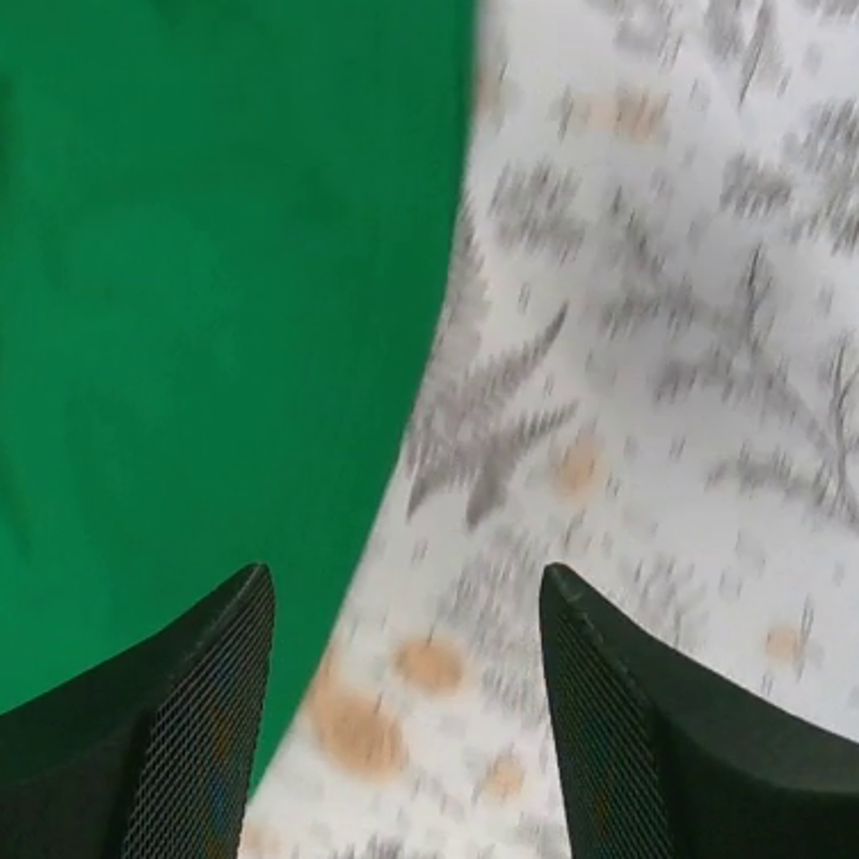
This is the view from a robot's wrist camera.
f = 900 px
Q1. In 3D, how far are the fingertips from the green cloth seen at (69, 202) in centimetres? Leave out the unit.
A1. 18.3

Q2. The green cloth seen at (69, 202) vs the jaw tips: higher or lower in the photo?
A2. higher

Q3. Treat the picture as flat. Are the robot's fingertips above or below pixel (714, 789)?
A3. above

